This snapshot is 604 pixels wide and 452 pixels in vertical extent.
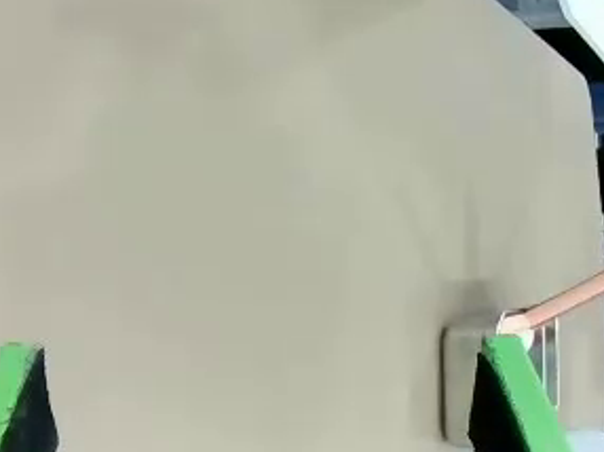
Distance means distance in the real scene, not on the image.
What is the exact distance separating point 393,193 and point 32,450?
0.492 meters

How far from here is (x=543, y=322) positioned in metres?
0.656

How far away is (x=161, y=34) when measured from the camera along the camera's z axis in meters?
0.397

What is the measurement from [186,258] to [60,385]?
0.104 metres

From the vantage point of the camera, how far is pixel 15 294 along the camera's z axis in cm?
31.3

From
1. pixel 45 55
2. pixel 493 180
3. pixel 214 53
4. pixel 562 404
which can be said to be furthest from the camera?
pixel 562 404

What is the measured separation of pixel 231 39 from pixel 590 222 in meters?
0.848

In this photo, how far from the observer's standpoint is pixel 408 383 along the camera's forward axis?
59.9 centimetres

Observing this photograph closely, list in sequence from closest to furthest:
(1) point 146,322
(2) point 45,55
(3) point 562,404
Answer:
(2) point 45,55 → (1) point 146,322 → (3) point 562,404

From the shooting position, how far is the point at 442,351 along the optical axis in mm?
653

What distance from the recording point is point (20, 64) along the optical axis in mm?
320

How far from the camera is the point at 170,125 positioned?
0.400 meters

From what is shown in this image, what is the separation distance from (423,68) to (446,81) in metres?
0.052

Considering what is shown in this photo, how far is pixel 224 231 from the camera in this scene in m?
0.429

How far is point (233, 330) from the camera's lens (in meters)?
0.431

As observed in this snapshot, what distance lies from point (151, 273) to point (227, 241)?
0.062 metres

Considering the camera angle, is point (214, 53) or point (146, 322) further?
point (214, 53)

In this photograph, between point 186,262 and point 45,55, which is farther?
point 186,262

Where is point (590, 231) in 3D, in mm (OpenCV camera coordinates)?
(442, 15, 1125)

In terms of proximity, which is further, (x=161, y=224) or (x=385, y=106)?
(x=385, y=106)

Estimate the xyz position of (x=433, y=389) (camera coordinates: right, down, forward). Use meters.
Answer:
(0.111, 0.139, 0.633)

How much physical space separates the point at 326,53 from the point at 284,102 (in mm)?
69

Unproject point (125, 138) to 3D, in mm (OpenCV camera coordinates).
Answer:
(-87, -43, 373)
